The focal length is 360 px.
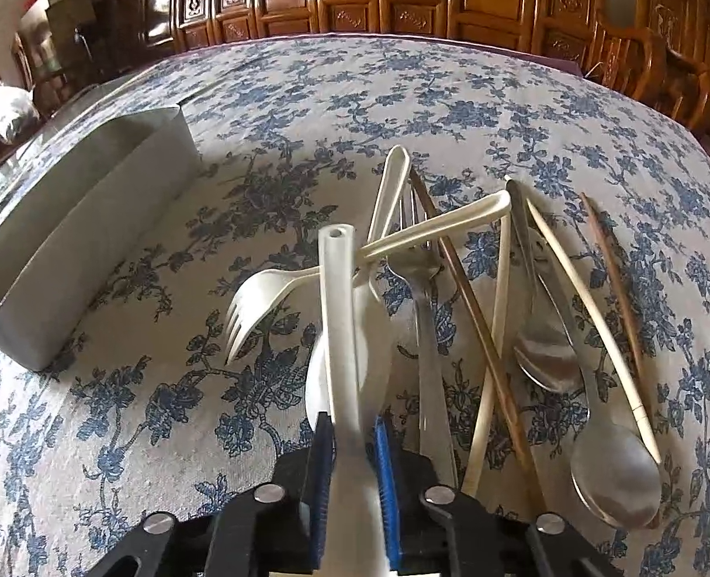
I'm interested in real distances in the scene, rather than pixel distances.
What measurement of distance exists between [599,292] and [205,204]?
0.247m

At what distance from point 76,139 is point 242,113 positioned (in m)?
0.344

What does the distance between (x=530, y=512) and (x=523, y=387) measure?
5.2cm

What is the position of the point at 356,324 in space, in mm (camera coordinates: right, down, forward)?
(1, 12, 126)

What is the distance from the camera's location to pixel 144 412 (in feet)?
0.449

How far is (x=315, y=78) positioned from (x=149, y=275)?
305 millimetres

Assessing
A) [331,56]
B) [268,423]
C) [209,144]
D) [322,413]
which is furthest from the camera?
[331,56]

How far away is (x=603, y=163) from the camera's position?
0.796 feet

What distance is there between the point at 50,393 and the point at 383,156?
0.261 meters

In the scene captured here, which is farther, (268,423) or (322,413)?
(268,423)

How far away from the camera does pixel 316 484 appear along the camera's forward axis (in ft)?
0.256

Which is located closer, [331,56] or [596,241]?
[596,241]

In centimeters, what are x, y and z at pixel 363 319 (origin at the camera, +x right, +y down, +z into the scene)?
(0.3, 1.1, 12.7)

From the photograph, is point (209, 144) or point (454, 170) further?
point (209, 144)

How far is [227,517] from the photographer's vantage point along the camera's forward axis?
6.2 centimetres

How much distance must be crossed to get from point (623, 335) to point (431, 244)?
11.2 centimetres

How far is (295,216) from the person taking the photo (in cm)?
20.7

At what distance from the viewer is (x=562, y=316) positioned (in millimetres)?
152

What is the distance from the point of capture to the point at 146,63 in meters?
1.247

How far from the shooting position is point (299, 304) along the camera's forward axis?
16.7 cm

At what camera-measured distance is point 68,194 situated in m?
0.235

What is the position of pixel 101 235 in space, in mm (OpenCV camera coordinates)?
(-153, -38, 179)

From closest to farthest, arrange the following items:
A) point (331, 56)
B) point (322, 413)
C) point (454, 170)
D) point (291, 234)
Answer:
point (322, 413) → point (291, 234) → point (454, 170) → point (331, 56)
